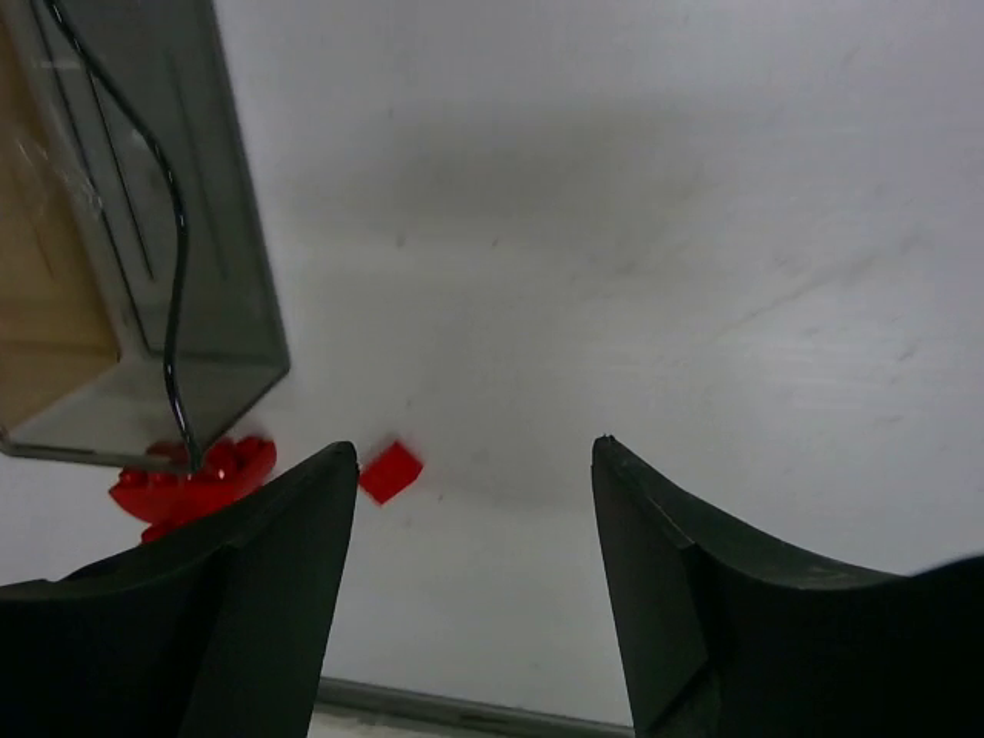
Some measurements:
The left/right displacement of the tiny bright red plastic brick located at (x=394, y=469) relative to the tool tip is 4 centimeters left.
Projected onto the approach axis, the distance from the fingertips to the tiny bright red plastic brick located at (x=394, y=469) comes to 5 centimeters.
